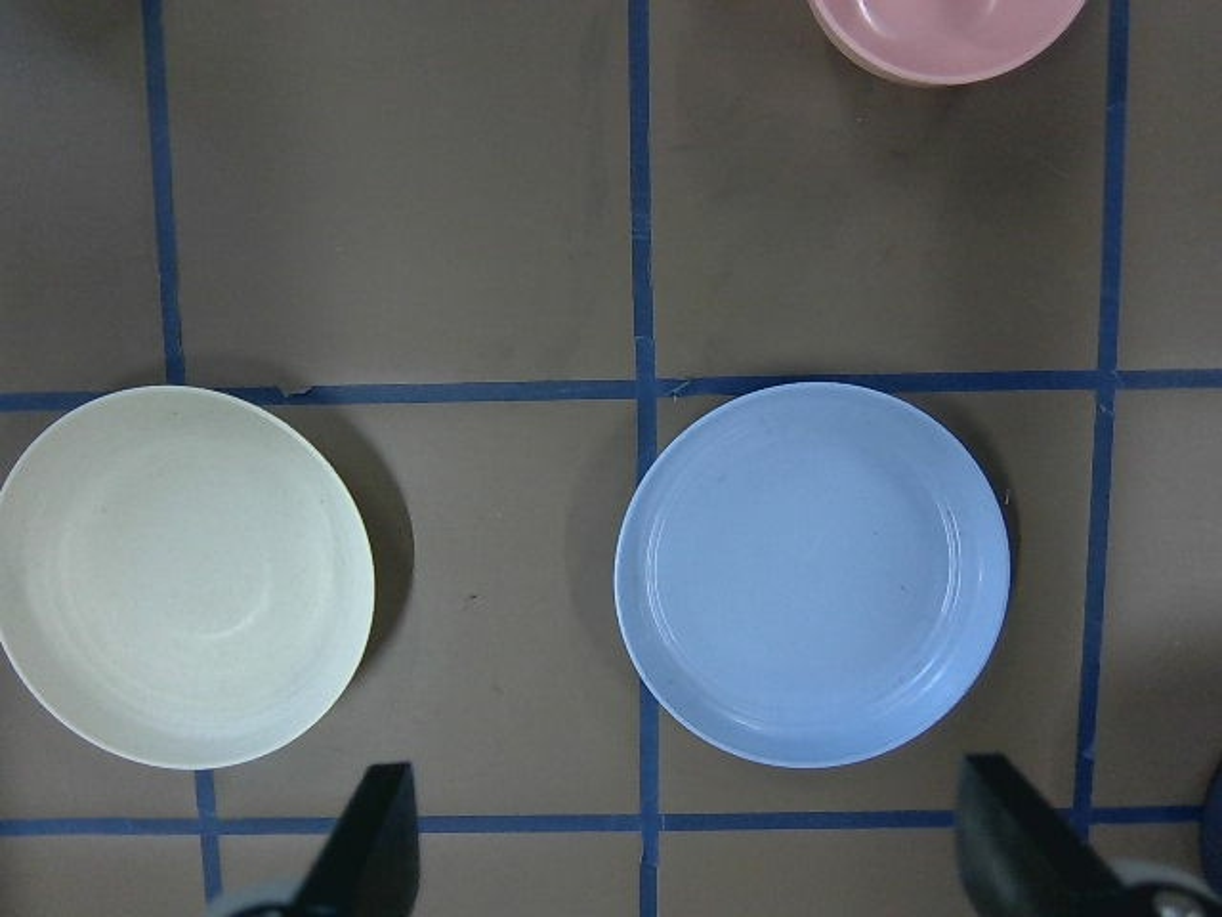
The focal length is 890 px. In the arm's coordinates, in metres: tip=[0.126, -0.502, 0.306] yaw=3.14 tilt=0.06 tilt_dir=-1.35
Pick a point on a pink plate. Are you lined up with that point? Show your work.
Pink plate: pixel (927, 42)
Going straight down, the gripper lands at: (647, 535)
Gap right in the picture ≈ 0.142 m
Gap up in the picture ≈ 0.242 m
Picture right, in the arm's axes = (cos(yaw), sin(yaw)) = (cos(3.14), sin(3.14)) = (-1.000, 0.002)
Picture up, in the arm's axes = (-sin(yaw), cos(yaw)) = (-0.002, -1.000)
Move = gap right × picture right + gap up × picture up = 0.142 × (-1.000, 0.002) + 0.242 × (-0.002, -1.000) = (-0.142, -0.242) m
Goal = tip + move = (0.126, -0.502) + (-0.142, -0.242) = (-0.016, -0.744) m
Distance to move = √((-0.142)² + (-0.242)²) = 0.281 m
Lined up (within 0.02 m)? 0.281 ≥ 0.02, so no
